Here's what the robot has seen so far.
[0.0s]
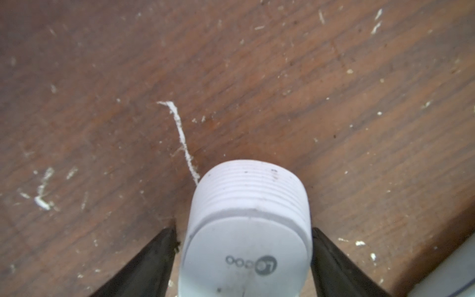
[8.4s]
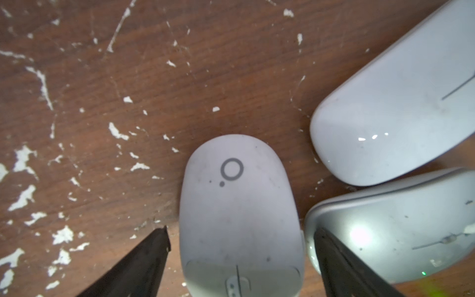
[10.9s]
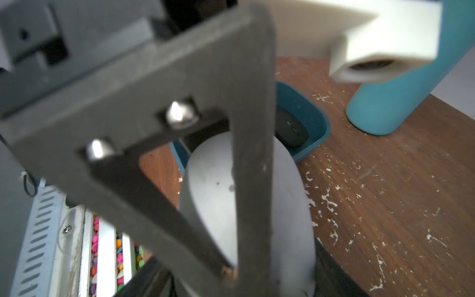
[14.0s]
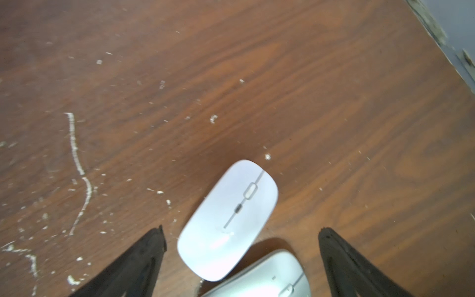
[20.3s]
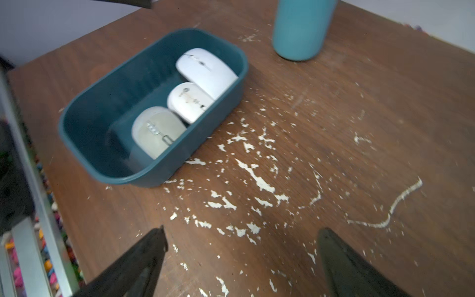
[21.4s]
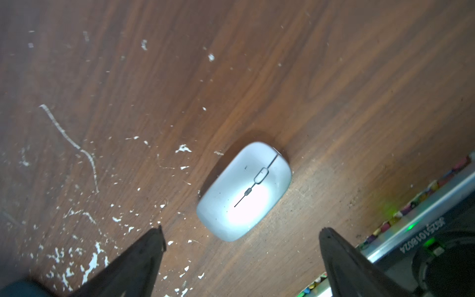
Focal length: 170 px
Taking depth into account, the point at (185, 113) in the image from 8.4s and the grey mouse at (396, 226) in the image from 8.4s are 132 millimeters apart.
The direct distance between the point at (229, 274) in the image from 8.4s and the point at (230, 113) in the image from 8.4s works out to 72 millimeters.
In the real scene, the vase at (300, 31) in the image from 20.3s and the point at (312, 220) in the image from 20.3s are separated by 268 millimeters, point to point.
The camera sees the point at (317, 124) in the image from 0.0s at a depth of 85 millimeters.
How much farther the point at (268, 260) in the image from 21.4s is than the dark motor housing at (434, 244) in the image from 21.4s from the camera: 54 millimeters.
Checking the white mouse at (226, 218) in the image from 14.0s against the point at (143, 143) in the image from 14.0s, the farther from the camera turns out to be the point at (143, 143) in the image from 14.0s.
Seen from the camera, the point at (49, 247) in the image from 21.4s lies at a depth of 241 millimeters.
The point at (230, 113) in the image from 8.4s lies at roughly 94 millimeters from the camera.
